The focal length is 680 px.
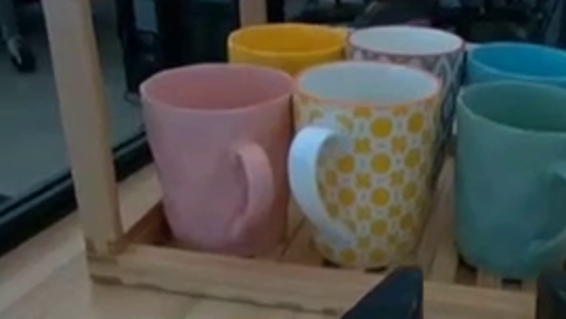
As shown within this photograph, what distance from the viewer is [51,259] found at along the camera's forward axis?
43.5 centimetres

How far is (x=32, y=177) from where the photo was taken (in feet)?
8.905

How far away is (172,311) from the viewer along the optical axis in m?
0.382

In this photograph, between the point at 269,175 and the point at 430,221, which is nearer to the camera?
the point at 269,175

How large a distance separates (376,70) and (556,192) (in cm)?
13.8

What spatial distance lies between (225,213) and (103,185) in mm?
65

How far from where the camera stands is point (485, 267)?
38.1cm

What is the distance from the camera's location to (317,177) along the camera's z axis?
1.160 ft

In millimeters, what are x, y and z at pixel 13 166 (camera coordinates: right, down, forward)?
(-978, 32, 2796)

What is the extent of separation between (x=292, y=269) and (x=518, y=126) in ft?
0.544

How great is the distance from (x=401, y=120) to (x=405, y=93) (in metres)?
0.049

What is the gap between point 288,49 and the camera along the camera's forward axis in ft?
1.775

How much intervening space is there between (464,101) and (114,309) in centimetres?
22.6

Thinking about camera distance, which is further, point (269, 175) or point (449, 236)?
point (449, 236)

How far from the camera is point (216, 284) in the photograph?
38.8cm

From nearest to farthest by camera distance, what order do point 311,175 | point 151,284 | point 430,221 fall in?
point 311,175 → point 151,284 → point 430,221

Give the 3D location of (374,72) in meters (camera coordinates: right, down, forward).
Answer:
(0.057, -0.054, 0.418)

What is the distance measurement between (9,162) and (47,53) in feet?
4.468

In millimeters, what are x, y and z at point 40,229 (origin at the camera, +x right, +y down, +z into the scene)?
(-148, 45, 465)

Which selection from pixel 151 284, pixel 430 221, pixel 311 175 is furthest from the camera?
pixel 430 221

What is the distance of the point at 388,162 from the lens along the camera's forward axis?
1.200 ft

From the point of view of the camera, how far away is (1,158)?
2880mm

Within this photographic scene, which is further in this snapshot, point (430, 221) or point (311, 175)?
point (430, 221)
